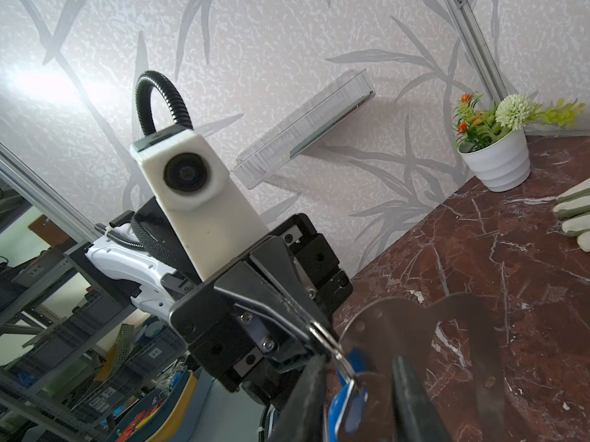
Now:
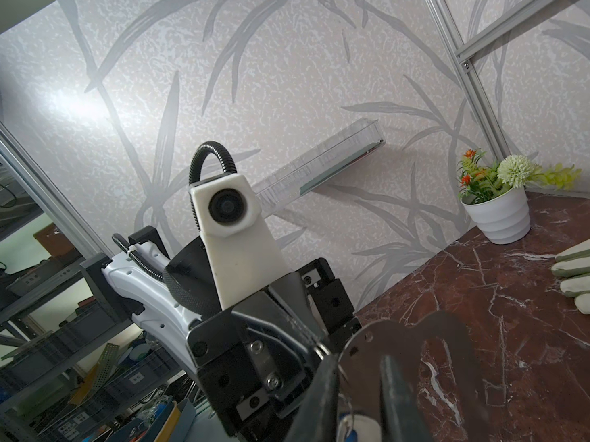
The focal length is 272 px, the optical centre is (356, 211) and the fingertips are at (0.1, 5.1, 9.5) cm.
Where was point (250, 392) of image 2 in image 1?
[245, 353]
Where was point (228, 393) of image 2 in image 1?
[224, 359]
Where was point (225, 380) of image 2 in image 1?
[218, 349]
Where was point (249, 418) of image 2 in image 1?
[248, 374]
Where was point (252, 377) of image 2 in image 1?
[246, 342]
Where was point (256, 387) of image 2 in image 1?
[251, 348]
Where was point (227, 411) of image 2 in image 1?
[225, 373]
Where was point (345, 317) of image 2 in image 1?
[331, 270]
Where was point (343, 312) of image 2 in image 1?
[329, 266]
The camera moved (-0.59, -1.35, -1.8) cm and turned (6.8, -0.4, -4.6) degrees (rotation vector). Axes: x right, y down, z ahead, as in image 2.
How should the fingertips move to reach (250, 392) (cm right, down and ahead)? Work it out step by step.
Match in image 1: (245, 353)
Lens distortion: small
Without the rotation = (245, 353) rotated by (-6.8, 0.4, 4.6) degrees = (226, 386)
Shift in x = 226 - 250 = -24 px
Pixels from centre = 226 - 356 = -130 px
Depth = (focal length * move right - pixels from centre * move ahead) / shift = (272 * (-0.59) - (-130) * (-1.8)) / (-24) = (-160.48 - 234) / (-24) = -394.48 / (-24) = 16.4 cm
Right of the camera ≈ -6.4 cm
Down from the camera ≈ 10.1 cm
Offset = (right, down, depth) - fingertips = (-6.4, 10.1, 16.4) - (0.1, 5.1, 9.5) = (-6.5, 5.0, 6.9) cm
Between the fingers? no
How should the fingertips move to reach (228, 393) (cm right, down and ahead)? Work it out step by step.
Match in image 1: (224, 359)
Lens distortion: small
Without the rotation = (224, 359) rotated by (-6.8, 0.4, 4.6) degrees = (203, 391)
Shift in x = 203 - 228 = -25 px
Pixels from centre = 203 - 356 = -153 px
Depth = (focal length * move right - pixels from centre * move ahead) / shift = (272 * (-0.59) - (-153) * (-1.8)) / (-25) = (-160.48 - 275.4) / (-25) = -435.88 / (-25) = 17.4 cm
Right of the camera ≈ -8.1 cm
Down from the camera ≈ 10.8 cm
Offset = (right, down, depth) - fingertips = (-8.1, 10.8, 17.4) - (0.1, 5.1, 9.5) = (-8.2, 5.7, 7.9) cm
Between the fingers? no
